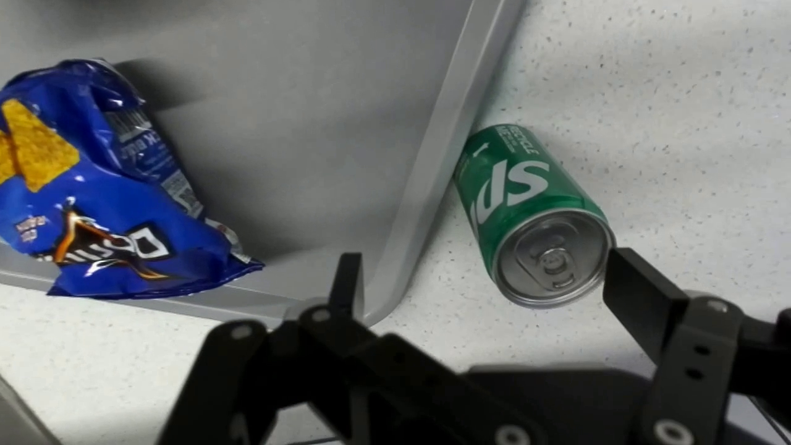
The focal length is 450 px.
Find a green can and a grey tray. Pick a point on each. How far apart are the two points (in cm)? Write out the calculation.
Green can: pixel (545, 237), depth: about 18.9 cm
Grey tray: pixel (314, 94), depth: about 25.3 cm
Difference in the image plane: about 13.3 cm
Depth difference = 25.3 - 18.9 = 6.4 cm
Straight-line distance = sqrt(difference in the image plane^2 + depth difference^2) = sqrt(13.3^2 + 6.4^2) = 14.8 cm
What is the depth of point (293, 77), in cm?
24.7
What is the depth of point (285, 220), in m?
0.294
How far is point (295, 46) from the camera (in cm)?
23.8
